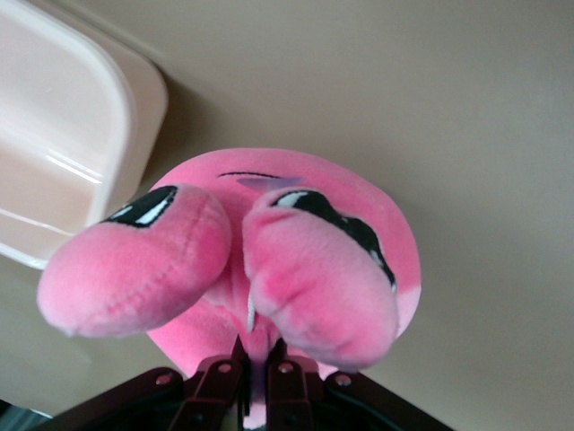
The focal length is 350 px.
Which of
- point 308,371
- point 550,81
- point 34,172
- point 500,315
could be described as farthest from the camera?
point 500,315

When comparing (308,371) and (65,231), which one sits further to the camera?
(65,231)

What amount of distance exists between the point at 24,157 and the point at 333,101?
0.40m

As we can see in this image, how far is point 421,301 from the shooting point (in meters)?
0.49

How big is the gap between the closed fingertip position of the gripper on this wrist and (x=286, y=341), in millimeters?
71

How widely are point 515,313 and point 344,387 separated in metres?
0.50

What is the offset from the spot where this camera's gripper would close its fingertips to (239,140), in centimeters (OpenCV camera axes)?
(-4.9, -15.2, 25.8)

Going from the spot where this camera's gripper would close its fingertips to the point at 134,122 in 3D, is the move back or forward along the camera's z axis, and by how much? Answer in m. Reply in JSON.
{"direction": "forward", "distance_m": 0.129}

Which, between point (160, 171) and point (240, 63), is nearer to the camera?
point (240, 63)

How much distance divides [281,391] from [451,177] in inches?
15.00

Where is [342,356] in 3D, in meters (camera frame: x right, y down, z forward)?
(0.014, 0.036, 0.089)

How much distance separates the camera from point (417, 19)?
1.148 ft

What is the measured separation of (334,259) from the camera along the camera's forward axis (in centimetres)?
9.5

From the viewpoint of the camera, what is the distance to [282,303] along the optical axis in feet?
0.31

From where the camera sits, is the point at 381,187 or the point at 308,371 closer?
the point at 308,371

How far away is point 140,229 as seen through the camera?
9.9 centimetres

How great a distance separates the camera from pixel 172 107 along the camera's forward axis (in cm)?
41.2

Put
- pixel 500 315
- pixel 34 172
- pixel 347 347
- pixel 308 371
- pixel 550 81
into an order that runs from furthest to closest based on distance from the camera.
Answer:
pixel 500 315 > pixel 34 172 > pixel 550 81 > pixel 308 371 > pixel 347 347

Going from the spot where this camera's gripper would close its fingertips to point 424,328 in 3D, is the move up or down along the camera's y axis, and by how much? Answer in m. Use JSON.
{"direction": "down", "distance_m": 0.106}

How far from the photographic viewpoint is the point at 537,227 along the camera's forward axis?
43.1 centimetres

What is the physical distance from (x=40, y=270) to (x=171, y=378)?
21.80 inches

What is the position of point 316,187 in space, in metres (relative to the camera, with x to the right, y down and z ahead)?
(0.012, -0.013, 0.152)

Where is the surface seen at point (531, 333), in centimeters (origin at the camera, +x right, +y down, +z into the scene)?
(35.3, 17.0, 50.1)

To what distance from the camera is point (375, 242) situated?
113mm

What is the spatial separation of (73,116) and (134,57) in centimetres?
14.1

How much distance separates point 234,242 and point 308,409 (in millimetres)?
58

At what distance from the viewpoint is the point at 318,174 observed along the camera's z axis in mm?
159
